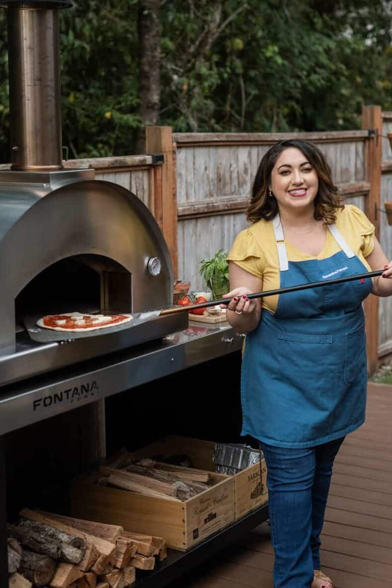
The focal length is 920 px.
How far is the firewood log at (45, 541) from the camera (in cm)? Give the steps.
Opposite edges: (13, 528), (84, 554)
Physical size ≈ 24.9 cm
Apparent size = √((84 - 13)² + (554 - 528)²) = 76 px
Depth = focal length · physical size / apparent size = 920 · 24.9 / 76 = 301.4 cm
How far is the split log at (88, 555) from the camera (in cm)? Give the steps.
Opposite edges: (94, 545), (84, 572)
Physical size ≈ 9.4 cm
Apparent size = √((94 - 84)² + (572 - 545)²) = 29 px
Depth = focal length · physical size / apparent size = 920 · 9.4 / 29 = 298.2 cm
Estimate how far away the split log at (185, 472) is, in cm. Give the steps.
Opposite edges: (156, 467), (209, 477)
Physical size ≈ 21.8 cm
Apparent size = √((209 - 156)² + (477 - 467)²) = 54 px
Depth = focal length · physical size / apparent size = 920 · 21.8 / 54 = 371.4 cm
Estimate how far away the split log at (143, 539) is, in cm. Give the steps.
Opposite edges: (122, 532), (165, 545)
Physical size ≈ 15.7 cm
Apparent size = √((165 - 122)² + (545 - 532)²) = 45 px
Depth = focal length · physical size / apparent size = 920 · 15.7 / 45 = 321.0 cm
